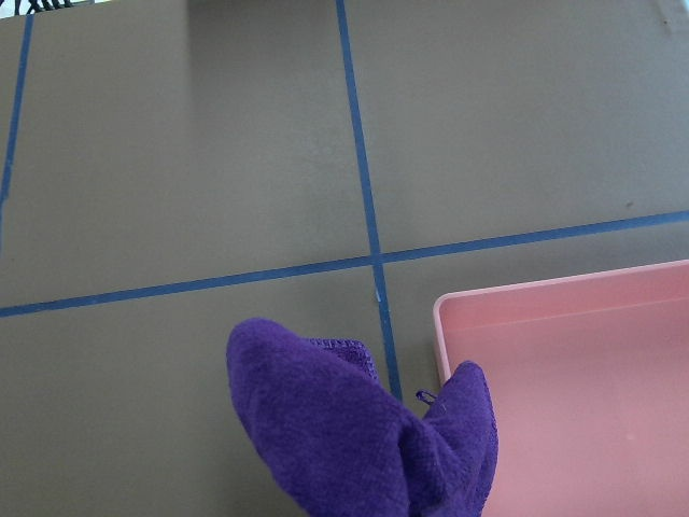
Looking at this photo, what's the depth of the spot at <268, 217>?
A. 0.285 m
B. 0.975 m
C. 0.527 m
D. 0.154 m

C. 0.527 m

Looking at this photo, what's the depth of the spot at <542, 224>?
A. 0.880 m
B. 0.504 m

B. 0.504 m

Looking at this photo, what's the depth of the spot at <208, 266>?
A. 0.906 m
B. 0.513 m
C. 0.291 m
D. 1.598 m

B. 0.513 m

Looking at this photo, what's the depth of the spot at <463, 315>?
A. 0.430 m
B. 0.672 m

A. 0.430 m

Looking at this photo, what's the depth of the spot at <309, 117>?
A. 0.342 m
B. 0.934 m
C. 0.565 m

C. 0.565 m

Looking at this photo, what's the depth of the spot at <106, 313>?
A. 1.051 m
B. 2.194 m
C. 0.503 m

C. 0.503 m

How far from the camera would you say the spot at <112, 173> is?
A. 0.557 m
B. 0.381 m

A. 0.557 m

